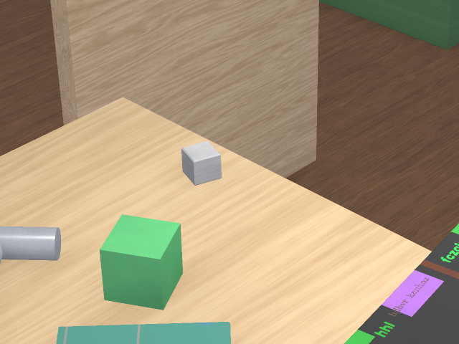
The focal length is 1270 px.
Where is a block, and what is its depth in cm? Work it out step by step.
Location: (201, 163)
Opposite edges: (196, 144), (206, 181)
Size in the image = √((206 - 196)² + (181 - 144)²) = 38 px
Actual size ≈ 3.4 cm
Distance from the camera = focal length · actual size / size in the image = 1270 · 3.4 / 38 = 113.6 cm
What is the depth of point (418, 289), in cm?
64.4
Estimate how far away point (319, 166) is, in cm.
258.0
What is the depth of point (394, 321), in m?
0.622
